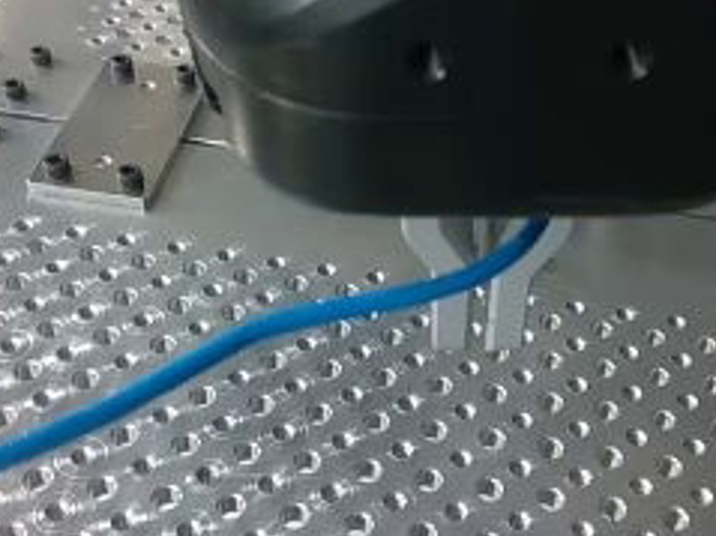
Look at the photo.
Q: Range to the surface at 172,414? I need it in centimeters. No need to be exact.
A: Close to 31 centimeters.
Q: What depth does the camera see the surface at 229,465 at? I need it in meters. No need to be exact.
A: Somewhere near 0.29 meters.
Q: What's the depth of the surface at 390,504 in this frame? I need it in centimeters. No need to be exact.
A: The depth is 29 centimeters.
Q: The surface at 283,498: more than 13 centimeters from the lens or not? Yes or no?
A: Yes
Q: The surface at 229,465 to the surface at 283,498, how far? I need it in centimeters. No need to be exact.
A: roughly 2 centimeters
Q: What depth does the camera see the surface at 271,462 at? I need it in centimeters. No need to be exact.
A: Approximately 30 centimeters.
